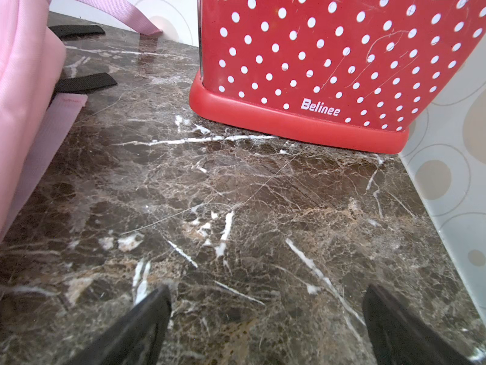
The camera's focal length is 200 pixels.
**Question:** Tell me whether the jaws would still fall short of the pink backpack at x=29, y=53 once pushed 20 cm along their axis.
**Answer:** No.

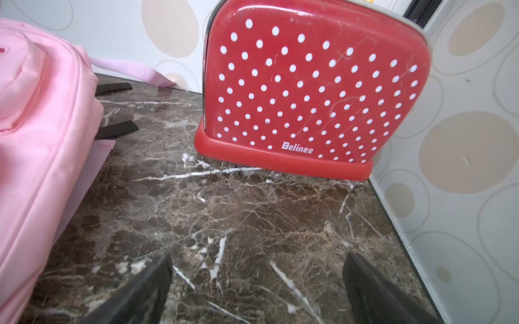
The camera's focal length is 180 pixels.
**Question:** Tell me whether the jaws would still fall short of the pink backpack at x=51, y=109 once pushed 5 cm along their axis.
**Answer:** Yes.

